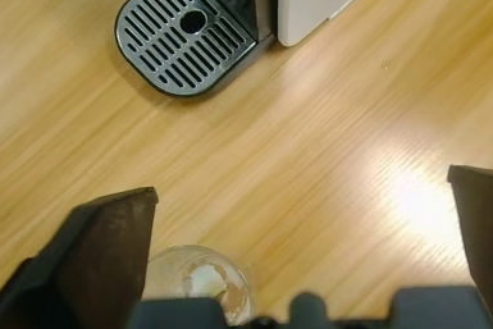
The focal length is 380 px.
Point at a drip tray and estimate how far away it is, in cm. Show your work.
Pixel: (177, 35)
Edges: (142, 74), (216, 0)
Apparent size = √((216 - 142)² + (74 - 0)²) = 105 px
Real size ≈ 7.4 cm
Depth = focal length × real size / apparent size = 380 × 7.4 / 105 = 26.8 cm
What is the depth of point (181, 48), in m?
0.266
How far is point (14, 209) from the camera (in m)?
0.277
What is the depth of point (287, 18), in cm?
24.8
